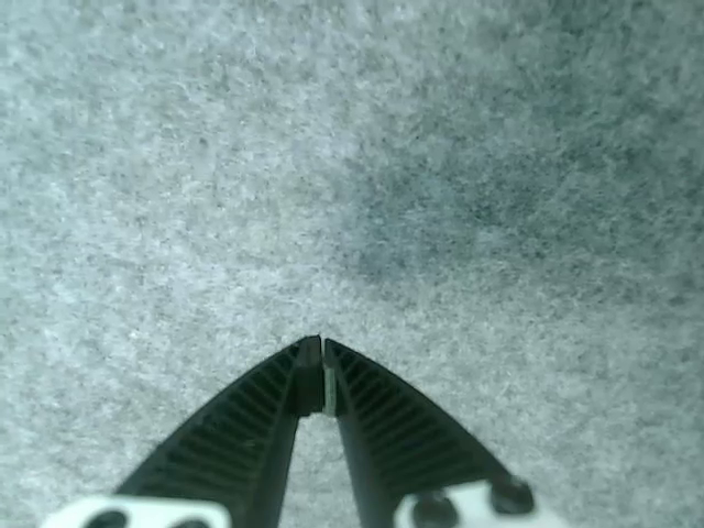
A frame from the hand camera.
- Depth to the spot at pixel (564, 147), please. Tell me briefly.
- Roughly 5.4 inches.
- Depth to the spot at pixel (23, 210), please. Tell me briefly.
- Roughly 5.9 inches.
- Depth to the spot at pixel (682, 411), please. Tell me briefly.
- Roughly 6.4 inches.
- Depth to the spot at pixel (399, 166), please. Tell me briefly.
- Roughly 5.5 inches.
